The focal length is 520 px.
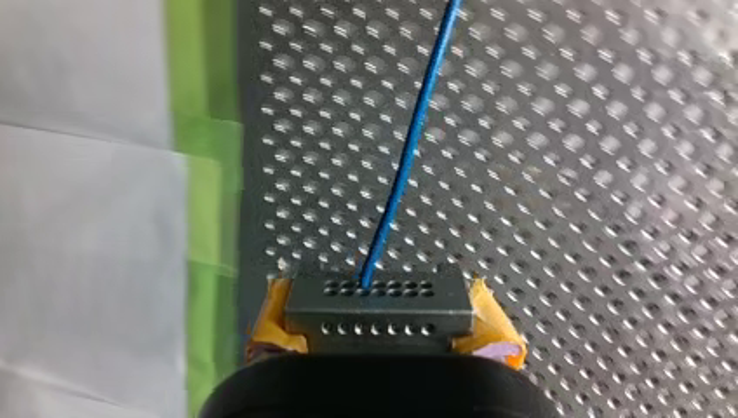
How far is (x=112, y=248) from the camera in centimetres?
41.4

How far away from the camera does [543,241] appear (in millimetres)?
325

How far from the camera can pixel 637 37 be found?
281mm

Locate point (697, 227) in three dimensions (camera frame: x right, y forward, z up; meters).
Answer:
(0.187, 0.302, -0.002)

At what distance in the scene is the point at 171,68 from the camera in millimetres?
351

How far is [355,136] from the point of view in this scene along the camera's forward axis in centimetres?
33.4

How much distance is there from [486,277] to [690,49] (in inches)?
6.69

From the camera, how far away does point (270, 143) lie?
1.149 feet

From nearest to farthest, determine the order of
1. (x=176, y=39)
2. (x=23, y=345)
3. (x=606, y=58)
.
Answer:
(x=606, y=58) → (x=176, y=39) → (x=23, y=345)

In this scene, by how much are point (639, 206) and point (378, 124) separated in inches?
6.36

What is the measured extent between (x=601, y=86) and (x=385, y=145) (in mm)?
128

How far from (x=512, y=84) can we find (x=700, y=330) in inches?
7.47

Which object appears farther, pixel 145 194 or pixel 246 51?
pixel 145 194

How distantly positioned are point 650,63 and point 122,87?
1.090ft

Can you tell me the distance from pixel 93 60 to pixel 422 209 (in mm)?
250

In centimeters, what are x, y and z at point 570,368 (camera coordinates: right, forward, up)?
(13.1, 34.6, -9.5)

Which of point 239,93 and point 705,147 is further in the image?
point 239,93

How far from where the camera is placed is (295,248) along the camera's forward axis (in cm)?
36.8

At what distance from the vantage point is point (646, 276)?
0.317m

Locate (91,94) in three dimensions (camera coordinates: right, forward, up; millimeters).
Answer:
(-198, 373, 91)

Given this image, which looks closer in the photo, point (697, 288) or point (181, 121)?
point (697, 288)

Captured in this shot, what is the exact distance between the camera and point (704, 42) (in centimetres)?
27.4

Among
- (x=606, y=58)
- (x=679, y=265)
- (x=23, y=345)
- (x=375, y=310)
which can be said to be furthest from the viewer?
(x=23, y=345)
